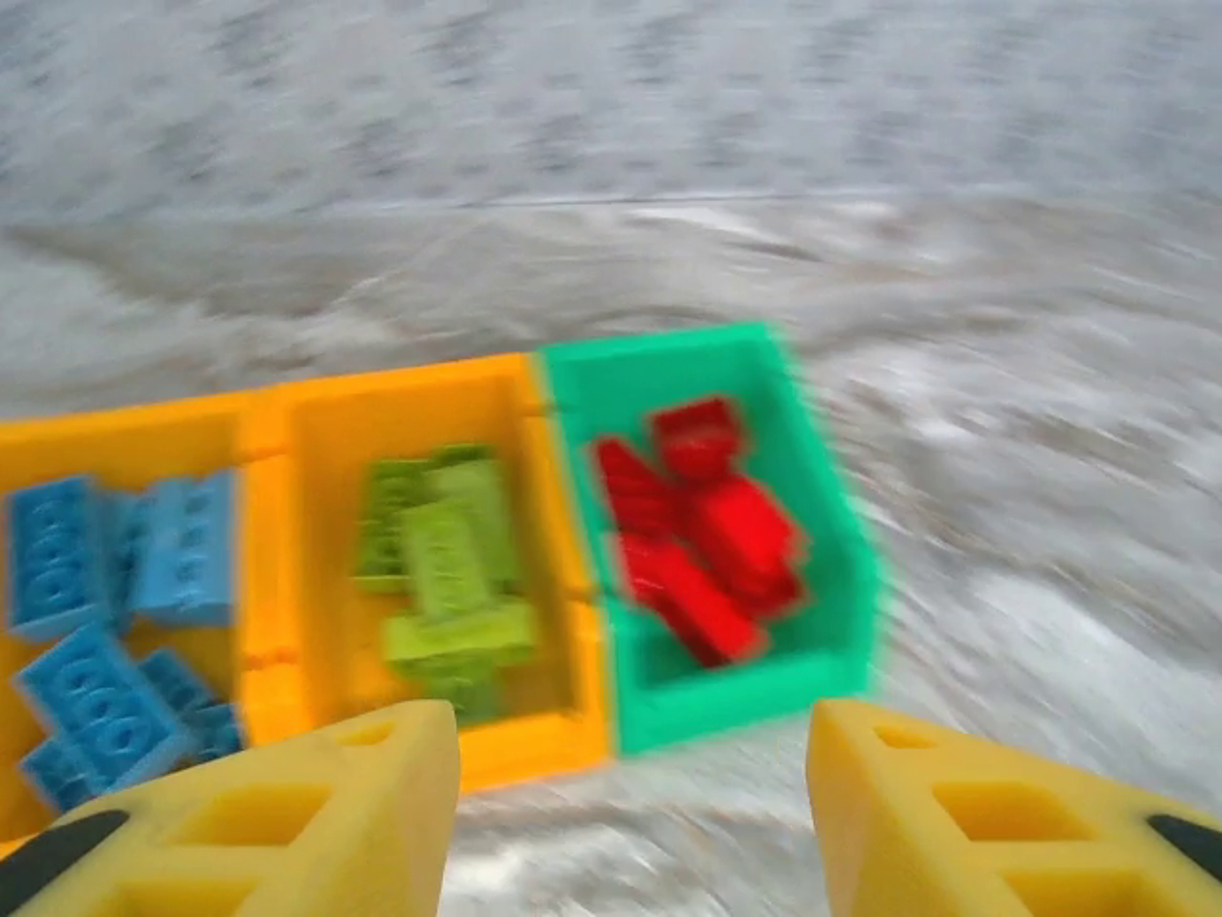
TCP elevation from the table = 0.26m.
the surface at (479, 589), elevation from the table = 0.04m.
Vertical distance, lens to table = 0.36m.
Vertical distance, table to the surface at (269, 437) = 0.08m.
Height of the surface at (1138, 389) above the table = 0.00m.
